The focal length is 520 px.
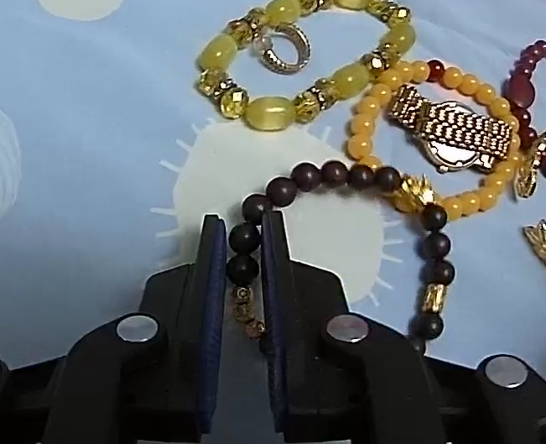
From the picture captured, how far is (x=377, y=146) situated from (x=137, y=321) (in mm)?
103

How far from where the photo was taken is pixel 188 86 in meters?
0.152

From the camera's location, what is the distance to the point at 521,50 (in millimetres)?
194

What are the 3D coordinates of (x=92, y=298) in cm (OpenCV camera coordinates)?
(-4.5, 2.1, 12.5)

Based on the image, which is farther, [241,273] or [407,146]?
[407,146]

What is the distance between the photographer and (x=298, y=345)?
0.083 meters

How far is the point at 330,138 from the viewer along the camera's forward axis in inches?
6.19

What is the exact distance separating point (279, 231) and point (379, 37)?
0.329 feet

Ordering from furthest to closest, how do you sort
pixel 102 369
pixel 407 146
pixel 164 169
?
pixel 407 146 → pixel 164 169 → pixel 102 369

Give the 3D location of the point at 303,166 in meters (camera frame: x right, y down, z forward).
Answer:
(0.009, -0.016, 0.147)

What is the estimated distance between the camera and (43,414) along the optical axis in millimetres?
69

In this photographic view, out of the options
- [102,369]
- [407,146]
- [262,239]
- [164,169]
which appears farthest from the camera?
[407,146]

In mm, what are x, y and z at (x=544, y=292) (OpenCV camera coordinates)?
(89, 28, 154)

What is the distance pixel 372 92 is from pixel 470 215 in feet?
0.169

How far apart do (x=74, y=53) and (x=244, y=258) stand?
84 mm

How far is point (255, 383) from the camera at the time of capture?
126 millimetres

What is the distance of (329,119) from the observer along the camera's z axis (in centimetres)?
16.0

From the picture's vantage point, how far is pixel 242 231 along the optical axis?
13.5 centimetres

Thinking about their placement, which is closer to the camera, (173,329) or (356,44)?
(173,329)

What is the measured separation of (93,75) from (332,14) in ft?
0.294

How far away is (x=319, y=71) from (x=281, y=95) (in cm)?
1.8

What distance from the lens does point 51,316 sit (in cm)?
12.0

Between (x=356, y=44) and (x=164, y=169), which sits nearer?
(x=164, y=169)
